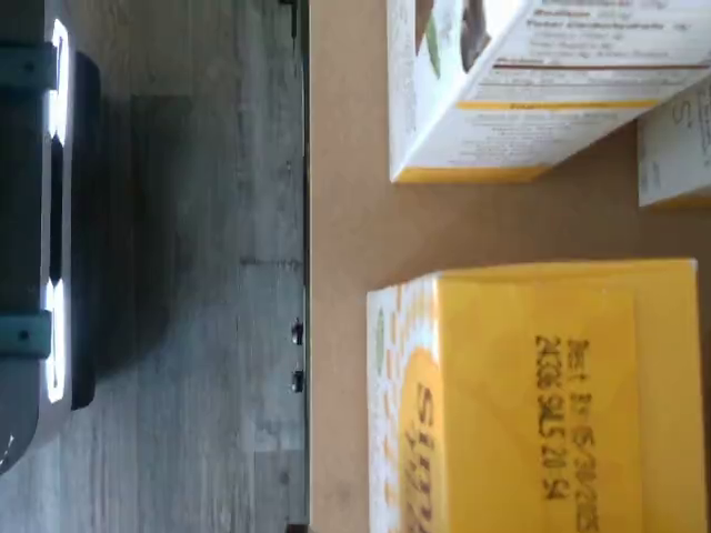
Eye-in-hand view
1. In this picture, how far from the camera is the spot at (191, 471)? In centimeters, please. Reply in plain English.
That's 96.9cm.
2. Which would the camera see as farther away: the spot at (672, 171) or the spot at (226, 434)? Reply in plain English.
It would be the spot at (226, 434).
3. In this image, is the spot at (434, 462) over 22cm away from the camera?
no
